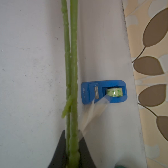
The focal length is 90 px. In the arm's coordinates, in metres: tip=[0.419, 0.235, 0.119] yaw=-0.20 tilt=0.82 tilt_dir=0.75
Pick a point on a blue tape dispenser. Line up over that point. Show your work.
Blue tape dispenser: at (104, 91)
Spot straight below the gripper: (42, 118)
Error right in the picture ≈ 0.134 m
Error up in the picture ≈ 0.053 m
Picture right, in the arm's axes = (cos(yaw), sin(yaw)) = (cos(-0.20), sin(-0.20)) = (0.980, -0.199)
Picture up, in the arm's axes = (-sin(yaw), cos(yaw)) = (0.199, 0.980)
Move = error right * picture right + error up * picture up = 0.134 * (0.980, -0.199) + 0.053 * (0.199, 0.980) = (0.142, 0.025) m
Target = tip + move = (0.419, 0.235) + (0.142, 0.025) = (0.561, 0.260) m
Length of the move = sqrt(0.142^2 + 0.025^2) = 0.144 m
Lined up already (within 0.02 m)? 0.144 >= 0.02, so no
